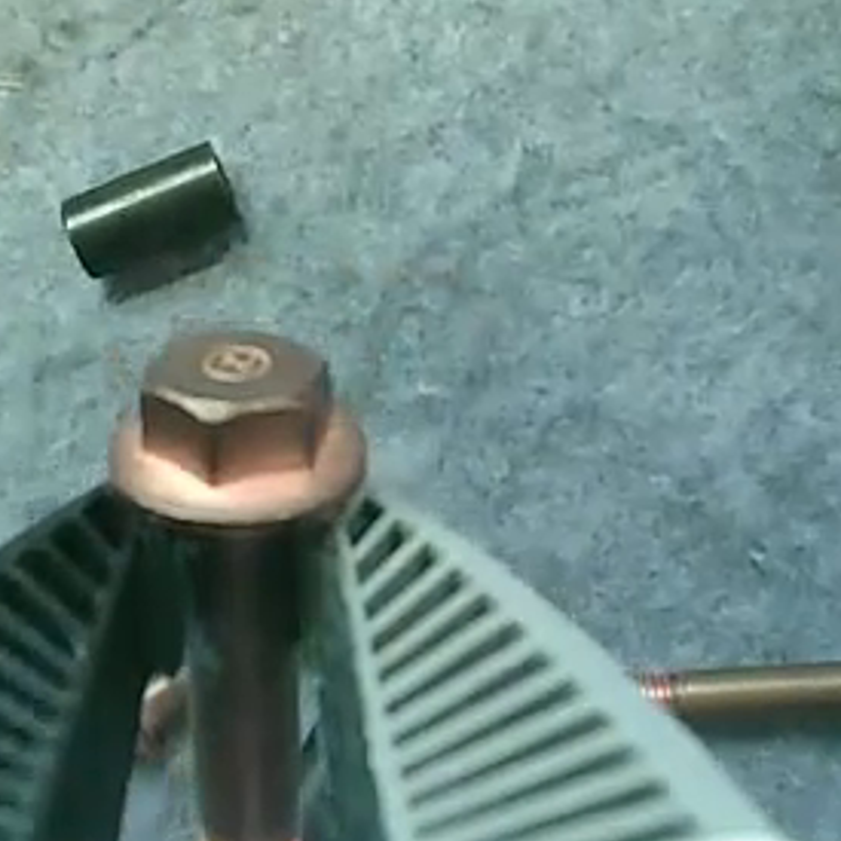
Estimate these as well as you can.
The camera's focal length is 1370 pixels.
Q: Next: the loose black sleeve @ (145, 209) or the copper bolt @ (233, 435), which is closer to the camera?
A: Pretty sure it's the copper bolt.
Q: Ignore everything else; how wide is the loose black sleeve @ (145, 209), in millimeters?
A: Probably around 19 mm.
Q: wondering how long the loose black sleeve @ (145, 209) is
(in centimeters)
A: I'd say 3.5 cm.
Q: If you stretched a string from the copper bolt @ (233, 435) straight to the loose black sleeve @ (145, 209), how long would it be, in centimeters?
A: Close to 17.7 cm.
